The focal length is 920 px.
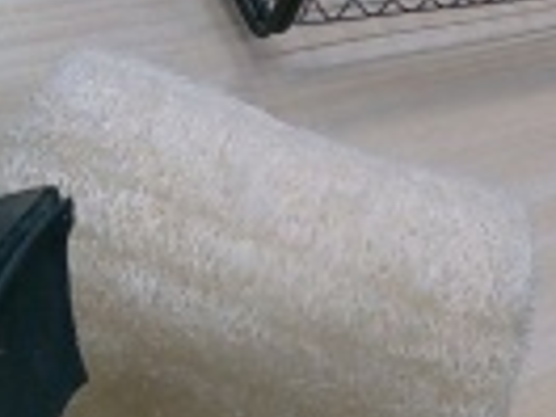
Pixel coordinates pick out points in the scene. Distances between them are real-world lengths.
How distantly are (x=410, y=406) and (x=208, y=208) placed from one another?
0.038m

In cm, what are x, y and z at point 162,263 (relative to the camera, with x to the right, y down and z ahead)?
(-1.6, 0.7, 12.5)

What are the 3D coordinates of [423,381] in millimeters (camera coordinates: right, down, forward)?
(19, 23, 122)

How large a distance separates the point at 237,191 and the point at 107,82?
26 millimetres

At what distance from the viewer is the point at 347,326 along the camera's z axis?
4.82 inches

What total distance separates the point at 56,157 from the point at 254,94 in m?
0.102

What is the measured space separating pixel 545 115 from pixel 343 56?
6.2cm

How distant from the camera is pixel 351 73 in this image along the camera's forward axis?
9.42 inches

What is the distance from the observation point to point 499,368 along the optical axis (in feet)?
0.399

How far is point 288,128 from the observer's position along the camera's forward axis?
13.9cm

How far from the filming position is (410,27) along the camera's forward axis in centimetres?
25.7

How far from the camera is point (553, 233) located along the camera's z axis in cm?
23.4

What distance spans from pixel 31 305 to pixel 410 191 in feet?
0.203

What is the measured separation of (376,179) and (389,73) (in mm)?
119

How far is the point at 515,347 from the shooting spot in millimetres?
124

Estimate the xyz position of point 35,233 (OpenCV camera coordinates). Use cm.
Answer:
(-2.3, 0.2, 8.9)

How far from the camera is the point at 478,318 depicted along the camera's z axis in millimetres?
123

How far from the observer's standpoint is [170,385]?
0.424 ft
